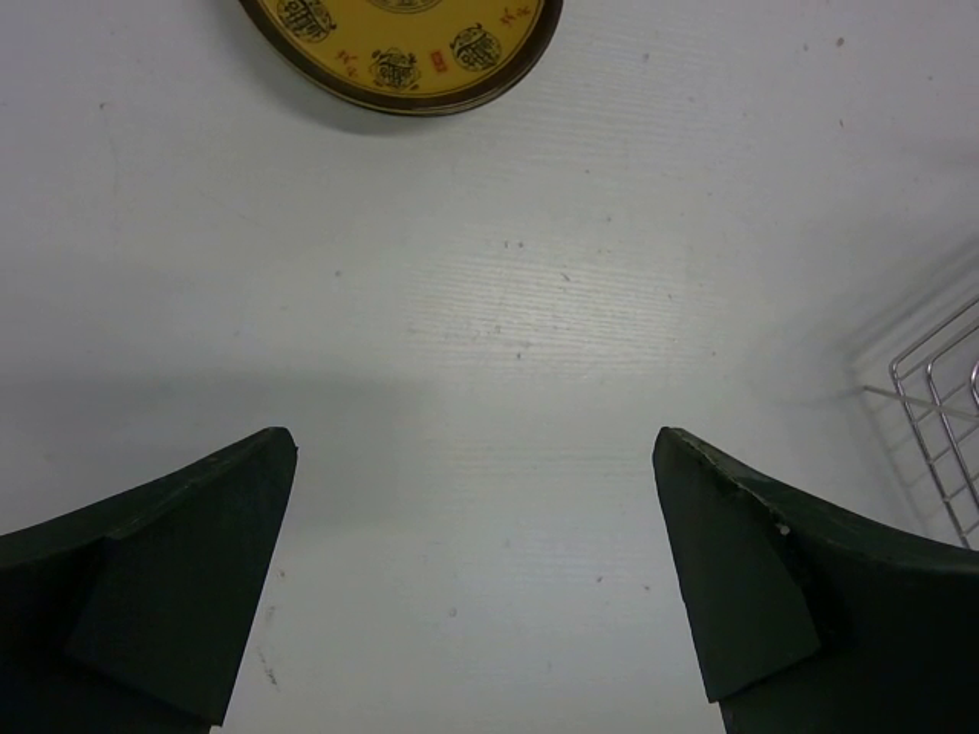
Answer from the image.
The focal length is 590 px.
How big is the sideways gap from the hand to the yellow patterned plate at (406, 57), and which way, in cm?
3.3 left
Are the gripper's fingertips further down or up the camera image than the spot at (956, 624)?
up
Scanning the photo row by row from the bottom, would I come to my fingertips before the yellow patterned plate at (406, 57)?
yes
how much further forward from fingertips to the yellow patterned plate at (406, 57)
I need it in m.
0.195
